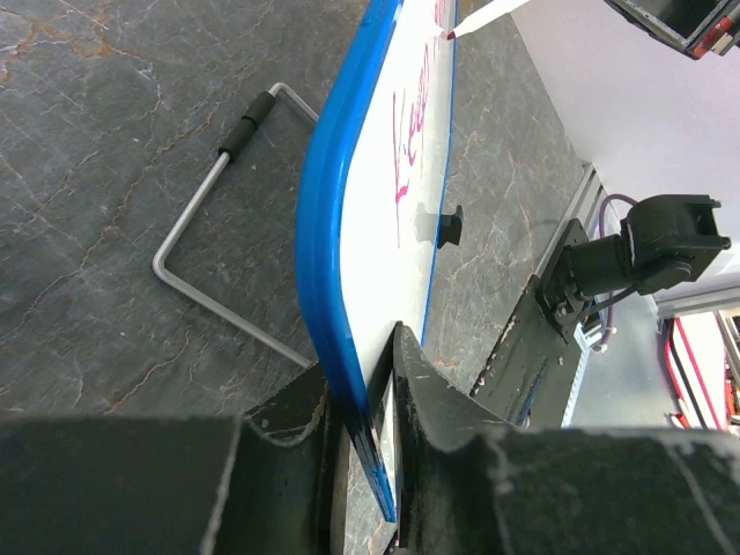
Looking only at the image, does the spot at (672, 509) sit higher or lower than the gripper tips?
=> lower
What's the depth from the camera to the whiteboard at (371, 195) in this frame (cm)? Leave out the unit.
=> 7.8
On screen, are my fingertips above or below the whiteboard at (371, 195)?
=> below
